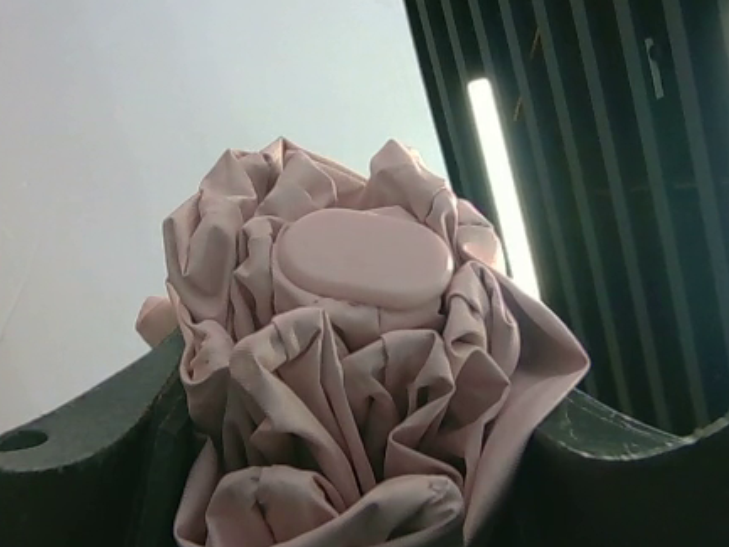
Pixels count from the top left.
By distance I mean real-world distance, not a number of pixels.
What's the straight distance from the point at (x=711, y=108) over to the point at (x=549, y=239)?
Roughly 77 cm
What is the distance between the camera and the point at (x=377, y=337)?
Roughly 9 cm
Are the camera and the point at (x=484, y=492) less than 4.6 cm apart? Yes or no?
No
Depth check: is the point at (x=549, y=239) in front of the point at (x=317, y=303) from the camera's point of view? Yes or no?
No
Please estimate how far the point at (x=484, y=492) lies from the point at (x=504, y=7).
Roughly 232 cm
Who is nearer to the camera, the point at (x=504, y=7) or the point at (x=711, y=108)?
The point at (x=711, y=108)
